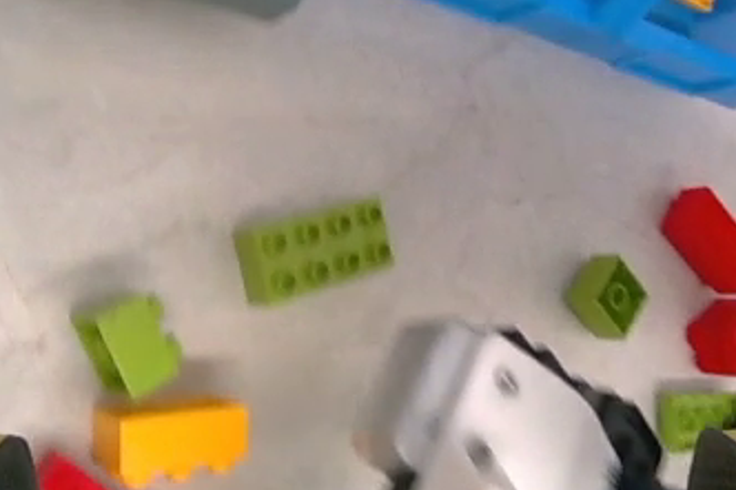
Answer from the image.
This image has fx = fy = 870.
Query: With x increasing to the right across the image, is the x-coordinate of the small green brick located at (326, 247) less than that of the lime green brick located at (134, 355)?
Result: no
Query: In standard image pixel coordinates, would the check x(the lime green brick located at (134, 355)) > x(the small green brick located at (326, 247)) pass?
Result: no
